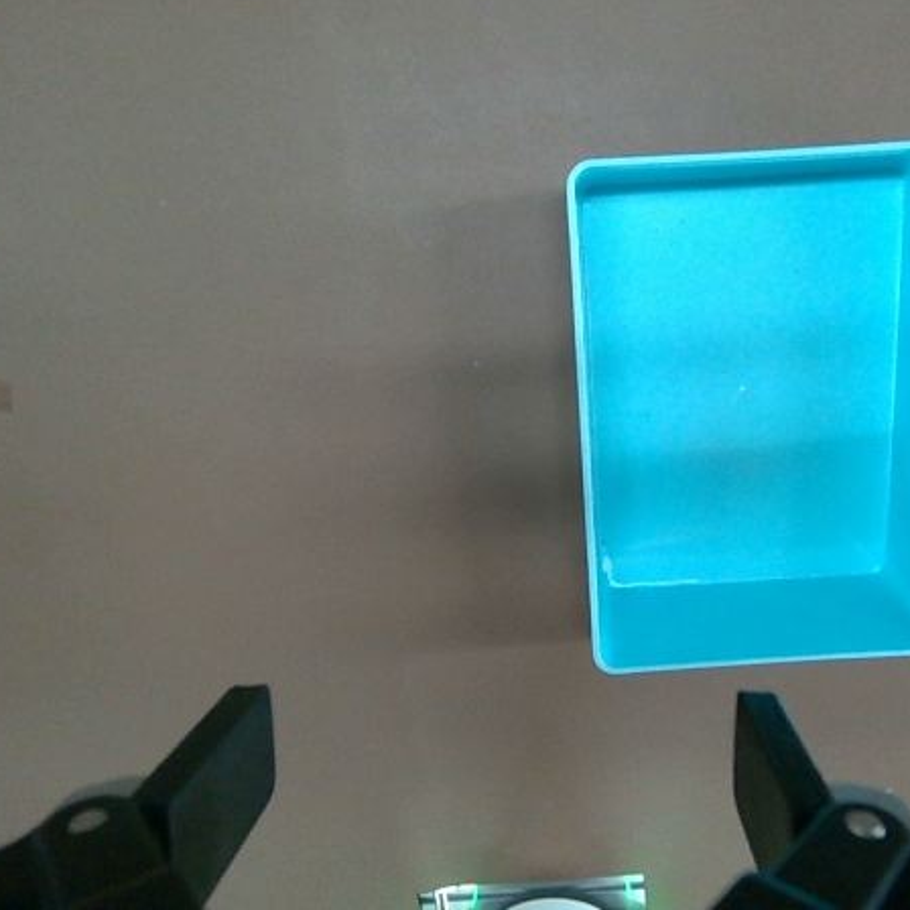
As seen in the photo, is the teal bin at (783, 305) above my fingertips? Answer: Yes.
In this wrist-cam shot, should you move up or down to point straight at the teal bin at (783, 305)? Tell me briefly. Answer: Move the hand up.
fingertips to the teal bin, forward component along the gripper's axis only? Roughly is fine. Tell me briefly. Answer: Around 0.40 metres forward.
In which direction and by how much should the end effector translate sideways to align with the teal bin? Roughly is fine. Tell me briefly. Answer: 0.17 metres right or so.
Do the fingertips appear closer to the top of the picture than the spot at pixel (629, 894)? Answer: Yes.
